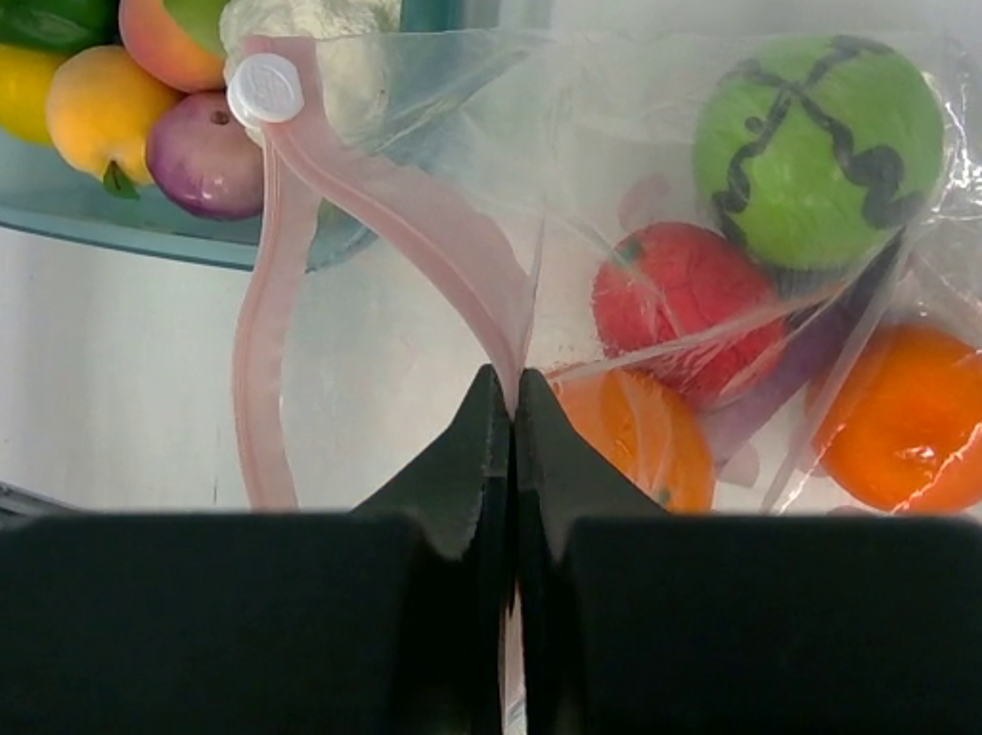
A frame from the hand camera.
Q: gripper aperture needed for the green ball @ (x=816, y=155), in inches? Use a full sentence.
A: For the green ball @ (x=816, y=155), the width is 3.7 in.
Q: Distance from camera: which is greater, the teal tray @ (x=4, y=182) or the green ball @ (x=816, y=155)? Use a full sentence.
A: Of the teal tray @ (x=4, y=182) and the green ball @ (x=816, y=155), the one with the larger depth is the teal tray.
